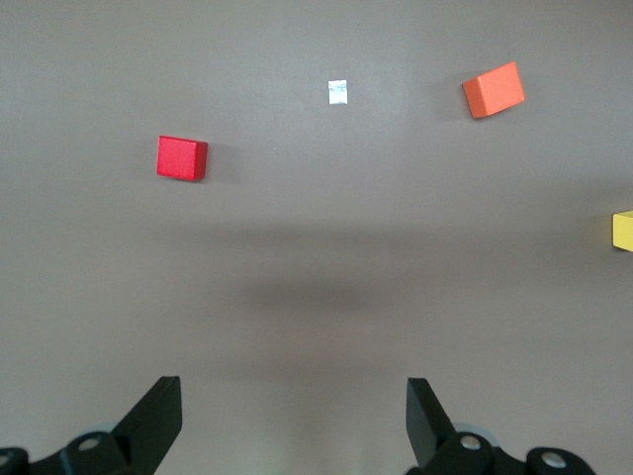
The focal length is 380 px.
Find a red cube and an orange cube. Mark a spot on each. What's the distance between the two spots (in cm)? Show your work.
Red cube: pixel (181, 158), depth ~ 48.9 cm
Orange cube: pixel (493, 89), depth ~ 46.7 cm
Difference across the image ~ 39.8 cm
Depth difference = 48.9 - 46.7 = 2.2 cm
Straight-line distance = sqrt(difference across the image**2 + depth difference**2) = sqrt(39.8**2 + 2.2**2) = 39.9 cm
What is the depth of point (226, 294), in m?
0.574
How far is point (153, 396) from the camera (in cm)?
13.0
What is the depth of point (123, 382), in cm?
60.7
